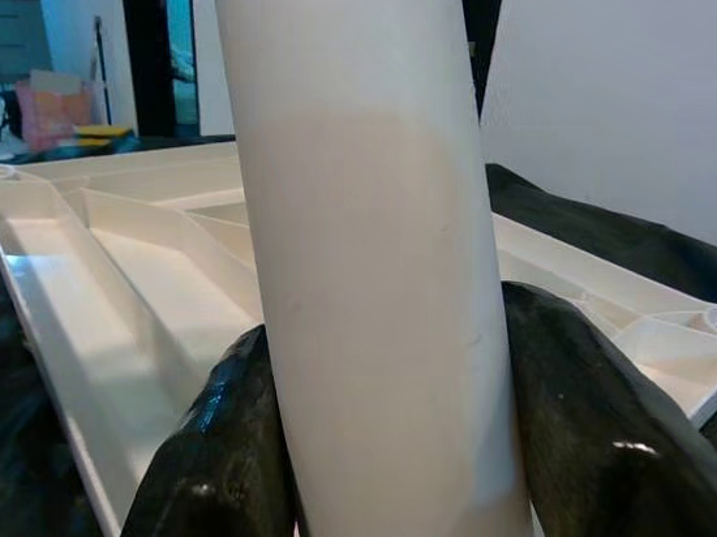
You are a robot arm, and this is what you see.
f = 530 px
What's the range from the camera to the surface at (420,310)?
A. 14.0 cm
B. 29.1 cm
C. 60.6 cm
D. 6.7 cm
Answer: D
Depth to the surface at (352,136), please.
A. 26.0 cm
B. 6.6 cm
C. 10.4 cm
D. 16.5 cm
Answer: B
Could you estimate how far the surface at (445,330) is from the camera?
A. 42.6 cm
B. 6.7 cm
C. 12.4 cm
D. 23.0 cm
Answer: B
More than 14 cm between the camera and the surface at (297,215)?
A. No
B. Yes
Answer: A
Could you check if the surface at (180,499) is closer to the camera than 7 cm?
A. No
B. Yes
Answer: B
